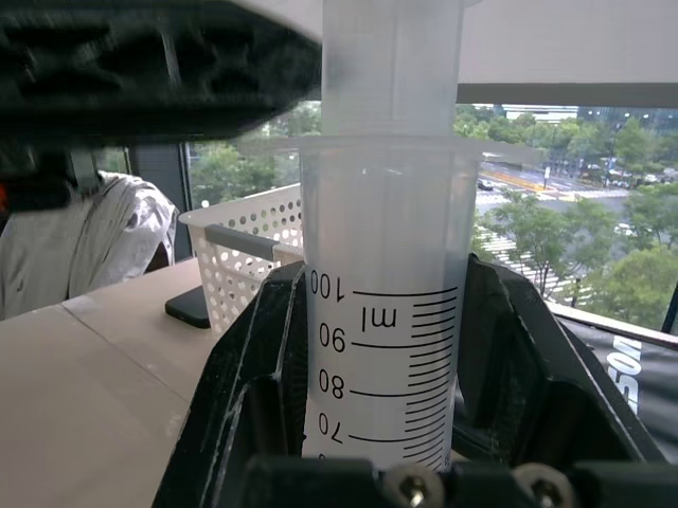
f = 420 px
**Question:** I need to know: is the spot at x=318, y=326 over 2.2 inches from the camera? Return a boolean.
**Answer:** true

**Question:** Which object has the greater depth, the spot at x=140, y=194 or the spot at x=160, y=82?
**Answer:** The spot at x=140, y=194 sits farther back.

**Question:** Depth estimate for the spot at x=170, y=19, please. Use inches.
**Answer:** Estimated at 2.5 inches.

**Question:** Let me check the distance from the spot at x=318, y=326 to the spot at x=160, y=82. Use inches.
**Answer:** Around 2.1 inches, point to point.

**Question:** Who's closer to the camera, the spot at x=185, y=176 or the spot at x=163, y=44?
**Answer:** Looks like the spot at x=163, y=44.

**Question:** Length of the straight line joining the spot at x=163, y=44 and the spot at x=140, y=194? Use inches.
**Answer:** About 31.4 inches apart.

